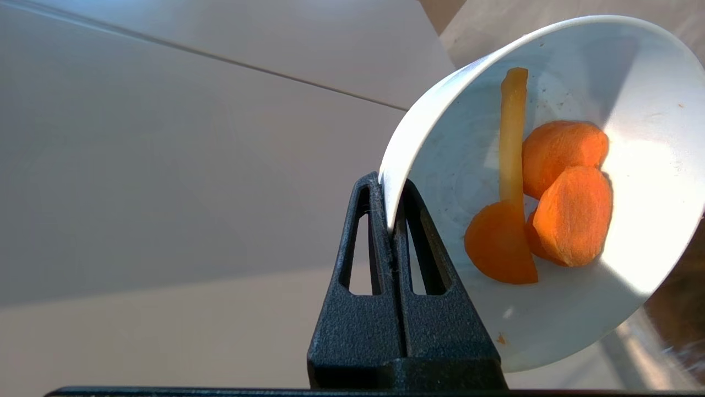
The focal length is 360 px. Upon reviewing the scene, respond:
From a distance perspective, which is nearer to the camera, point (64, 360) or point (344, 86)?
point (64, 360)

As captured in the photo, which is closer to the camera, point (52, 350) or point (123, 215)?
point (52, 350)

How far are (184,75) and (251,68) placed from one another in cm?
7.1

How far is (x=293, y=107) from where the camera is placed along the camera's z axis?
1.168 feet

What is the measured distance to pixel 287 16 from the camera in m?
0.437

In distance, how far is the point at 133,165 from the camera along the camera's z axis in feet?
0.792

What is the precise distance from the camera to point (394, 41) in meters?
0.549

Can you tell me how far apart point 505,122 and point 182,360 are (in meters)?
0.207

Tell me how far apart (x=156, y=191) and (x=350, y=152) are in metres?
0.185

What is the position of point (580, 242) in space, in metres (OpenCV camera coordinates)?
(0.104, 0.018, 0.161)

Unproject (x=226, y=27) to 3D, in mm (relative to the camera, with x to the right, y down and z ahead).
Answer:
(-130, -183, 367)

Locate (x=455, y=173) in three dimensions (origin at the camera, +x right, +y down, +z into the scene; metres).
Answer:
(0.049, -0.014, 0.169)

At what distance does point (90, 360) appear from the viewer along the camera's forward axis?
178mm

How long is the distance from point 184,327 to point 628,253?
0.235m

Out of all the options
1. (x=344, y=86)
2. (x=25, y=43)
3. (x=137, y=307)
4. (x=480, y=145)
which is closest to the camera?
(x=480, y=145)

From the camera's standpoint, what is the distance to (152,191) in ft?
0.783

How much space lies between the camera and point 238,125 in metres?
0.307

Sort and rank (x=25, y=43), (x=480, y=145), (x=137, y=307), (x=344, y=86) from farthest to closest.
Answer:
(x=344, y=86)
(x=25, y=43)
(x=137, y=307)
(x=480, y=145)

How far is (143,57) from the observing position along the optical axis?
11.49 inches

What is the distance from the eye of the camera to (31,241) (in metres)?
0.191

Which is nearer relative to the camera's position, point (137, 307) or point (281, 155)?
point (137, 307)

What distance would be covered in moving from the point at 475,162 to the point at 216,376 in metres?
0.183

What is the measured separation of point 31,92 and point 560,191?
0.318 m
